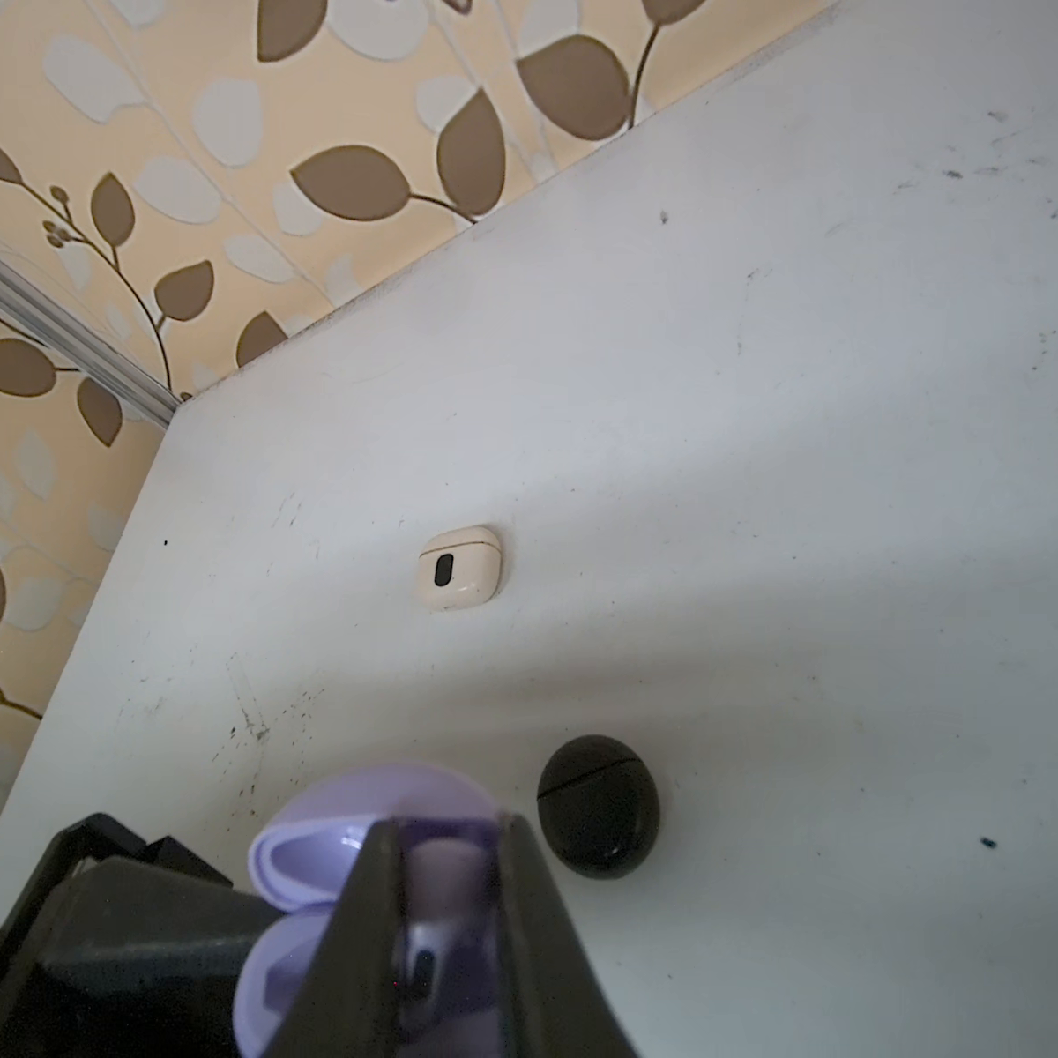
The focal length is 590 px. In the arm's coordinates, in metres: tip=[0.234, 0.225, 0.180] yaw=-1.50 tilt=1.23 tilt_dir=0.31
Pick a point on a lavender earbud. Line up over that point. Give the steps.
Lavender earbud: at (432, 923)
Spot straight below the gripper: (441, 851)
Error right in the picture ≈ 0.003 m
Error up in the picture ≈ -0.010 m
Picture right, in the arm's axes = (cos(yaw), sin(yaw)) = (cos(-1.50), sin(-1.50)) = (0.071, -0.997)
Picture up, in the arm's axes = (-sin(yaw), cos(yaw)) = (0.997, 0.071)
Move = error right × picture right + error up × picture up = 0.003 × (0.071, -0.997) + (-0.010) × (0.997, 0.071) = (-0.010, -0.004) m
Target = tip + move = (0.234, 0.225) + (-0.010, -0.004) = (0.224, 0.221) m
Length of the move = √((-0.010)² + (-0.004)²) = 0.011 m
Lined up already (within 0.02 m)? 0.011 < 0.02, so yes
